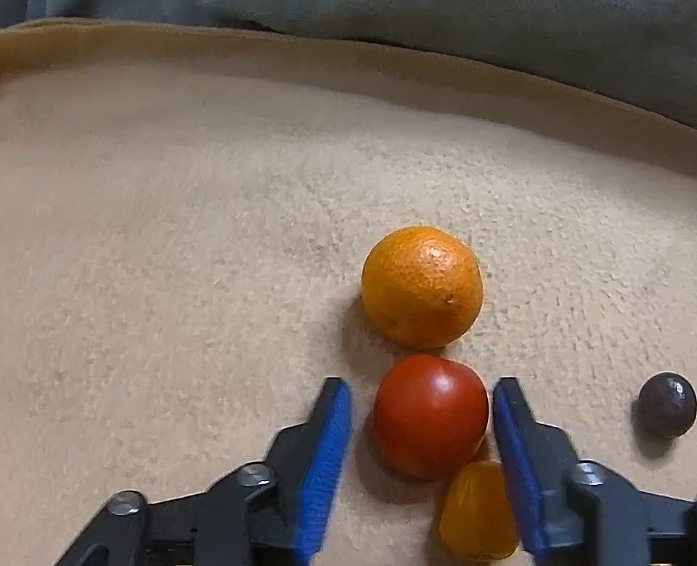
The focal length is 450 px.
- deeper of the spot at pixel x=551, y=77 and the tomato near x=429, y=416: the spot at pixel x=551, y=77
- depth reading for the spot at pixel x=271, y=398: 12.2 cm
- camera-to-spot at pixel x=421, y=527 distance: 10.6 cm
